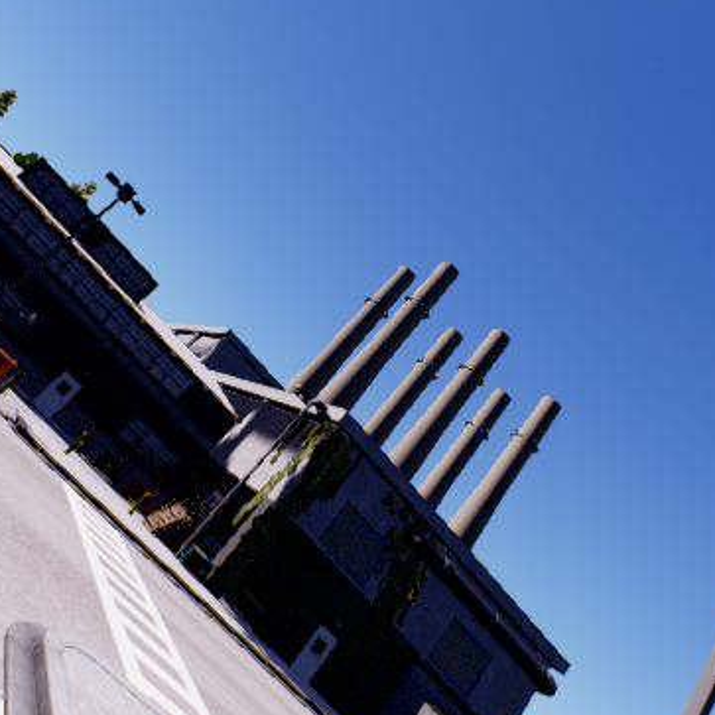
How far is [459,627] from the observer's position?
3961cm

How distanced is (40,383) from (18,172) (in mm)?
14839

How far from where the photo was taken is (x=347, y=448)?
113 feet

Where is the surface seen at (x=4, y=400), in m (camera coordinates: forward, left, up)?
(26.24, 15.20, -1.75)

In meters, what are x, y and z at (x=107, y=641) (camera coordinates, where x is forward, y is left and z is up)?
(11.84, 4.57, -4.97)

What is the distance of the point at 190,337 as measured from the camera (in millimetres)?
73231

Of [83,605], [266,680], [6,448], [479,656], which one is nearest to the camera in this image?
[83,605]

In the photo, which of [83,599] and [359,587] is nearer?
[83,599]

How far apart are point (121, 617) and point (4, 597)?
5.30m

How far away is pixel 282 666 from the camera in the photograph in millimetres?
31139

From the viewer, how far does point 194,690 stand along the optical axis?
1445cm

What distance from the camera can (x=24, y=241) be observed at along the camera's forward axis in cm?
3393

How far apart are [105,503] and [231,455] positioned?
15.9 metres

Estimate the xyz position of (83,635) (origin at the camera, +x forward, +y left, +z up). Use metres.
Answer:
(10.95, 4.64, -4.53)

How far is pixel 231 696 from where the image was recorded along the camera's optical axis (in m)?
17.4

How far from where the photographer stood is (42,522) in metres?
14.8

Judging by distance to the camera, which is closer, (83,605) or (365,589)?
(83,605)

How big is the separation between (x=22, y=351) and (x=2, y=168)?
411 inches

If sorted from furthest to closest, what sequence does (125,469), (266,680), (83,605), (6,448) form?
(125,469), (266,680), (6,448), (83,605)

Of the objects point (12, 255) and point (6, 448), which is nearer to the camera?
point (6, 448)

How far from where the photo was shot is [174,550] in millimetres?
32579

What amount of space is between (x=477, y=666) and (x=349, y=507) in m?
13.1

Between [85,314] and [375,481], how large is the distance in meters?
19.2
